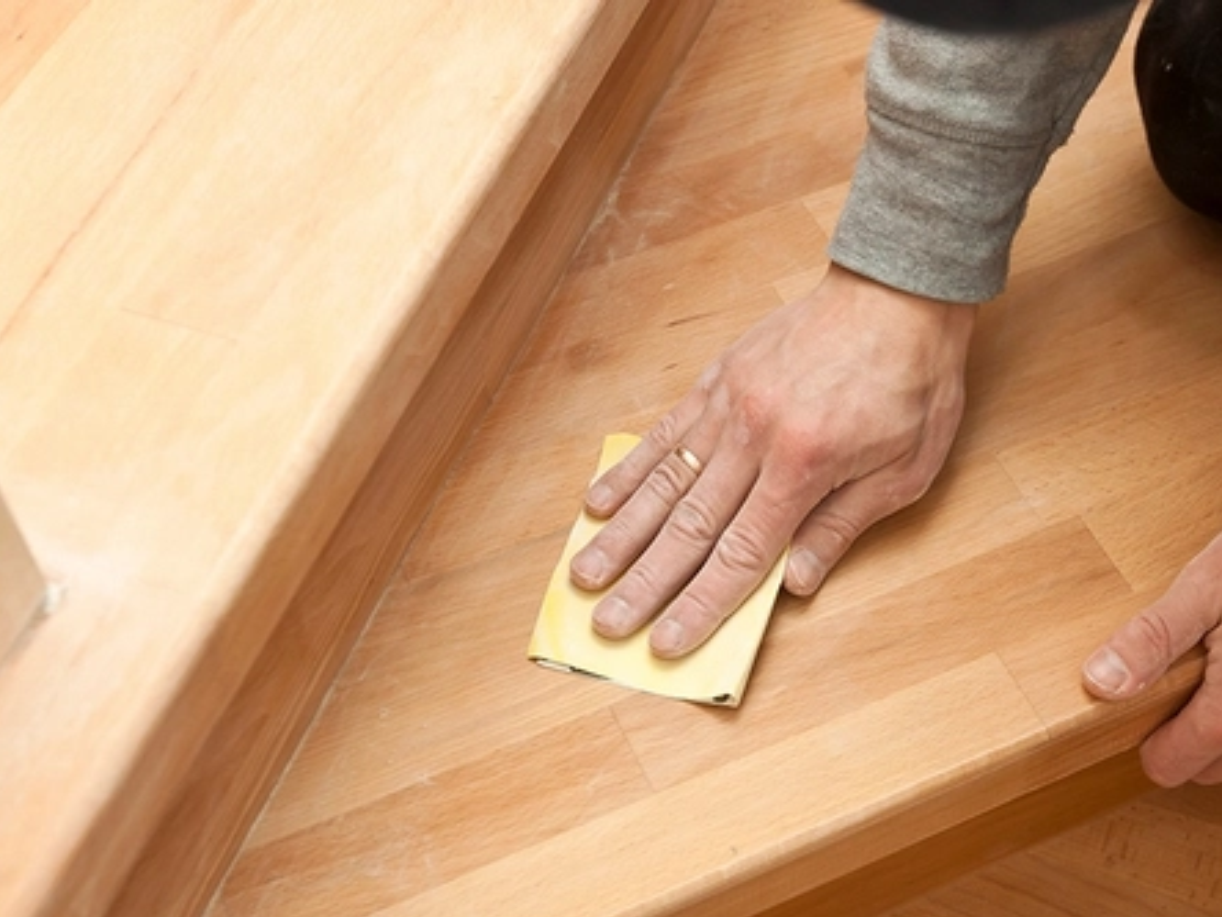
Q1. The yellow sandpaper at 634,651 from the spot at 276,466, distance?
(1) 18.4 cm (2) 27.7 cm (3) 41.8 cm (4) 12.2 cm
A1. 1

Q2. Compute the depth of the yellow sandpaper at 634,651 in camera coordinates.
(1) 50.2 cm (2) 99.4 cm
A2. 2

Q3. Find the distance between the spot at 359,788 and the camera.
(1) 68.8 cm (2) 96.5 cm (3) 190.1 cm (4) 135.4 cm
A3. 2

